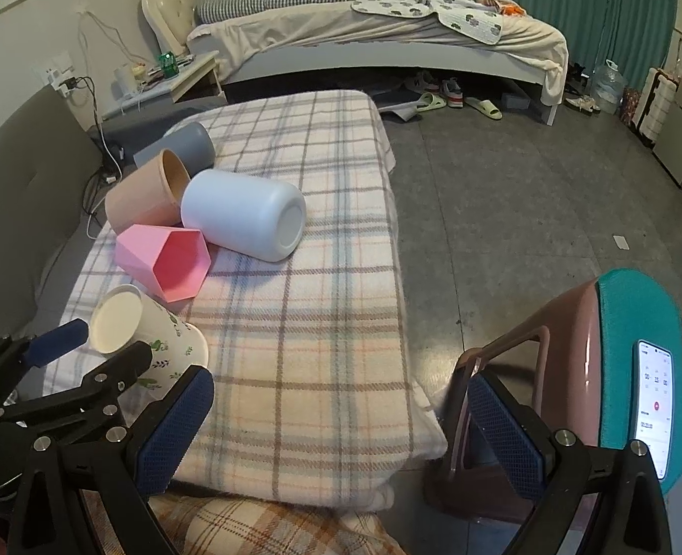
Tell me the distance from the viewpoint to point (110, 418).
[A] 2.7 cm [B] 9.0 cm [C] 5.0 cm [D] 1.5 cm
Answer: B
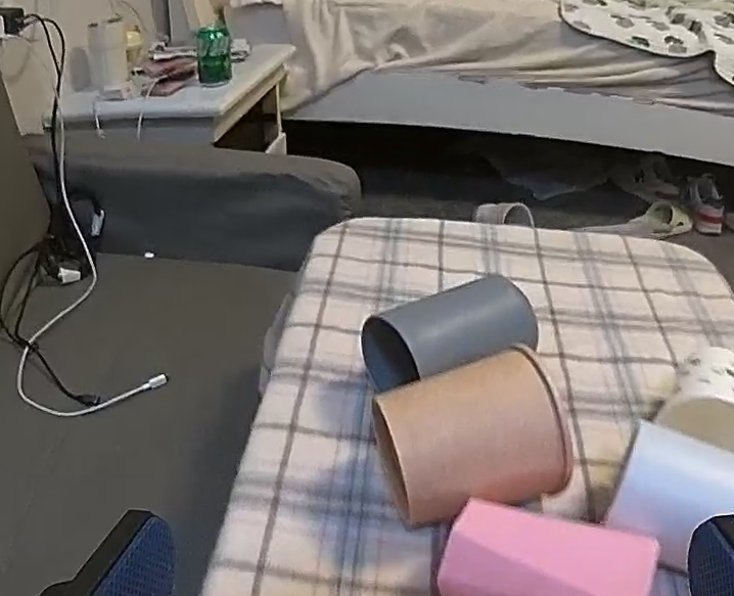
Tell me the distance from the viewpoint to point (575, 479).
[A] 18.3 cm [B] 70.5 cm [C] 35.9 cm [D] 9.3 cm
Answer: C
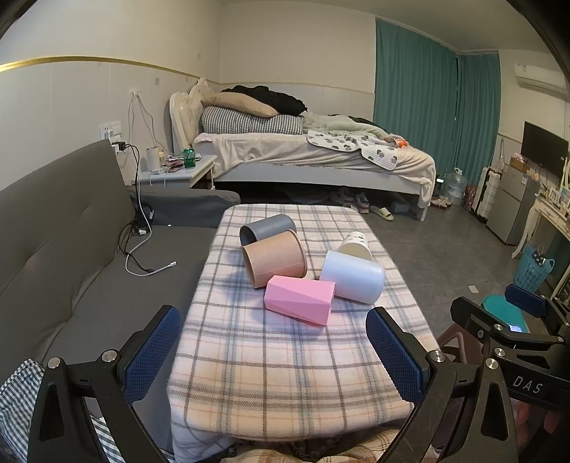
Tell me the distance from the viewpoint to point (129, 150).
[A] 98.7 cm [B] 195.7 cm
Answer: A
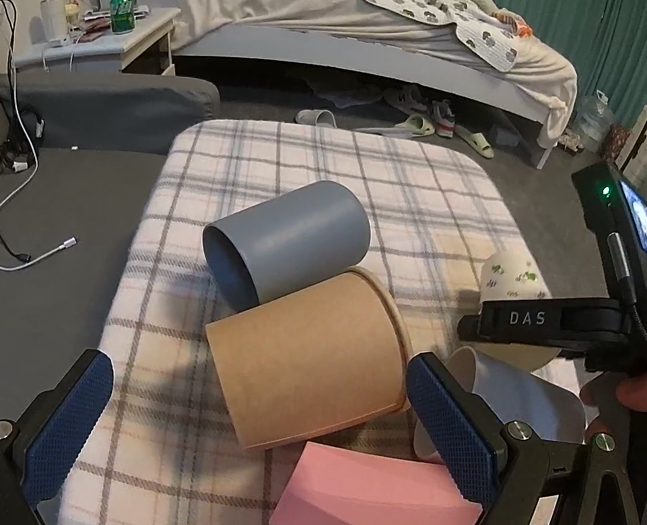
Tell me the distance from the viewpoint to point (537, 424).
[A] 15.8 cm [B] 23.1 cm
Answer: A
